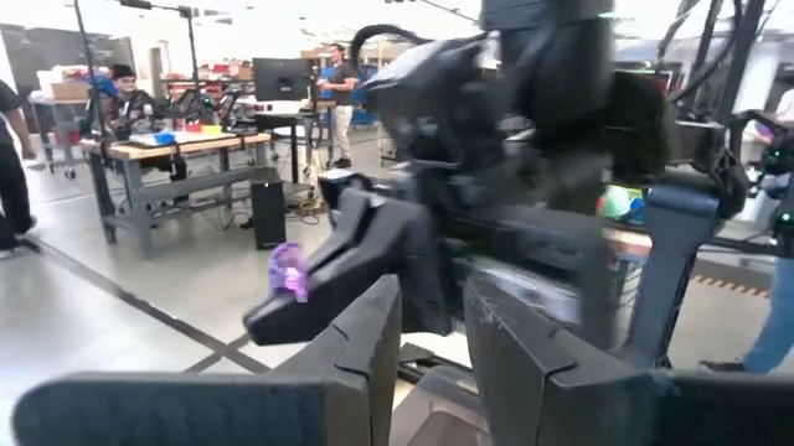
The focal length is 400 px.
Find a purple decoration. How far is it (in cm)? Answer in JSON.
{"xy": [285, 264], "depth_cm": 16.8}
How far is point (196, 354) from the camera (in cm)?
207.7
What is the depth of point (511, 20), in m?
0.190
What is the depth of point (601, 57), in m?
0.192
